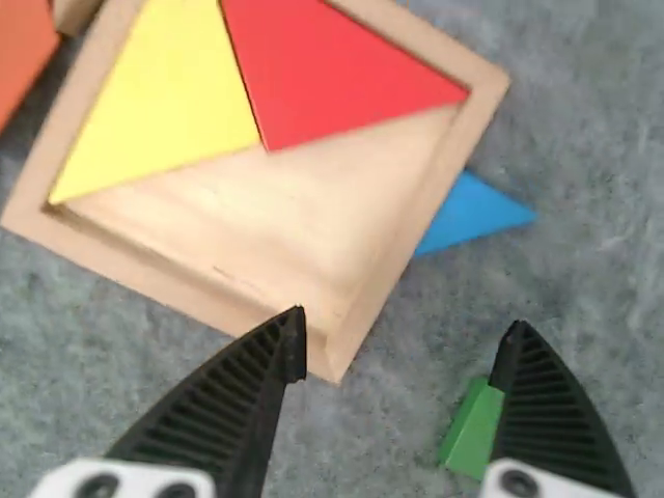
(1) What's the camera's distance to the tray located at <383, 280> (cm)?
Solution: roughly 16.2 centimetres
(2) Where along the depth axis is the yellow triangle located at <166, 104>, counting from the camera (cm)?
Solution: roughly 15.4 centimetres
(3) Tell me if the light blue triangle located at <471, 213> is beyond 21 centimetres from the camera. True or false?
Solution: false
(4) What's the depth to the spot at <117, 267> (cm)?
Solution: roughly 15.9 centimetres
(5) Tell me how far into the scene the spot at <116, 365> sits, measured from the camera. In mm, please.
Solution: roughly 167 millimetres
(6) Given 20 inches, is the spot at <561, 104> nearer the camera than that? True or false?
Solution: true
